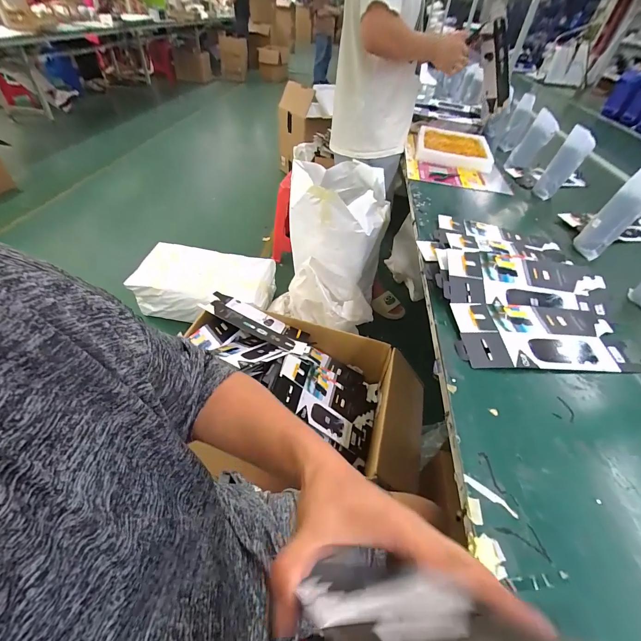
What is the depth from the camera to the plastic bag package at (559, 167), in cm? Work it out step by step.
Opposite edges: (589, 130), (541, 200)
True span across the line of sight: about 28.6 cm
Apparent span = sqrt((589 - 541)^2 + (200 - 130)^2) = 85 px
Focal length: about 310 px
Distance = focal length * true span / apparent span = 310 * 28.6 / 85 = 104.3 cm
